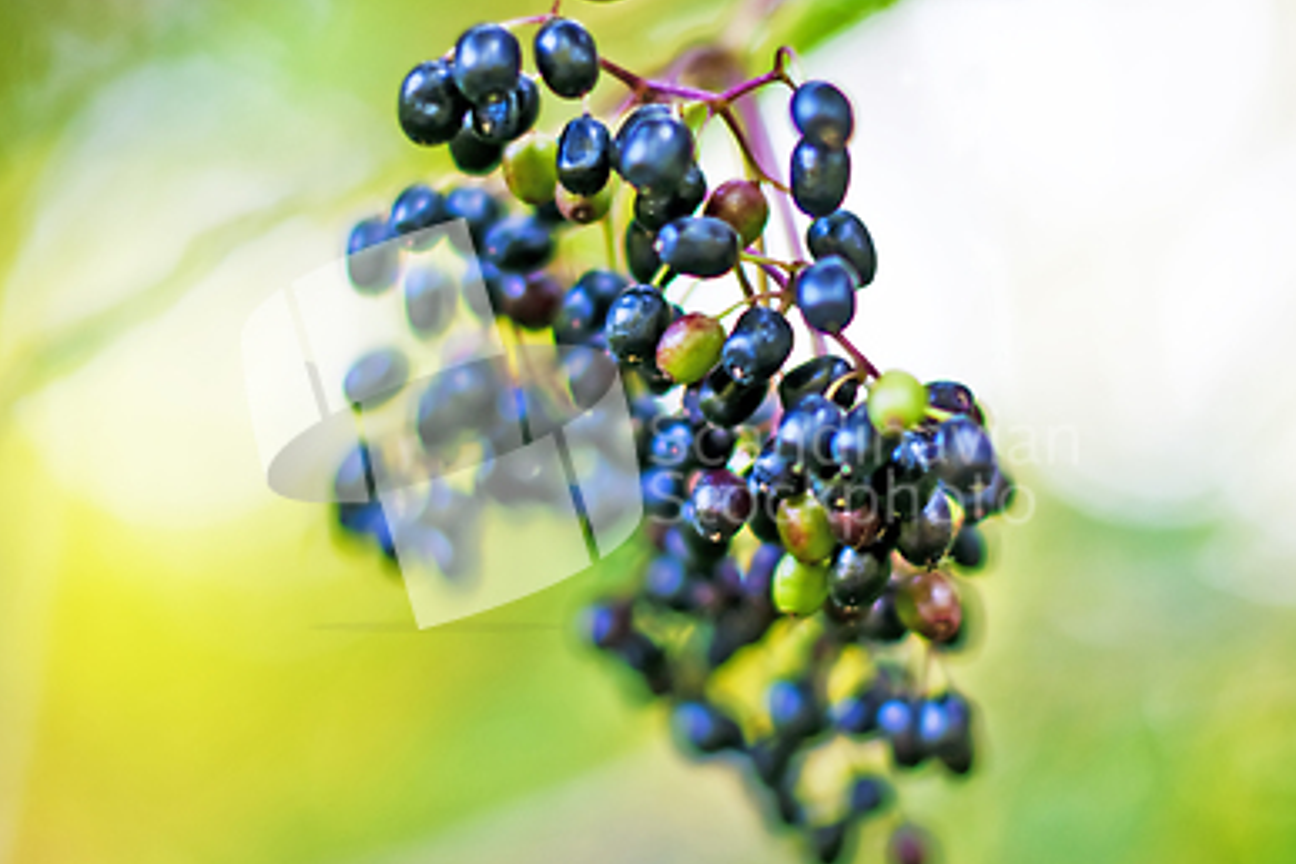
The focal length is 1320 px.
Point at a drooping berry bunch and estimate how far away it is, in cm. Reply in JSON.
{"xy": [714, 403], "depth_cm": 9.4}
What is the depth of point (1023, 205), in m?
0.202
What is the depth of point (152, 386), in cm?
19.7
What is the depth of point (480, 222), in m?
0.114
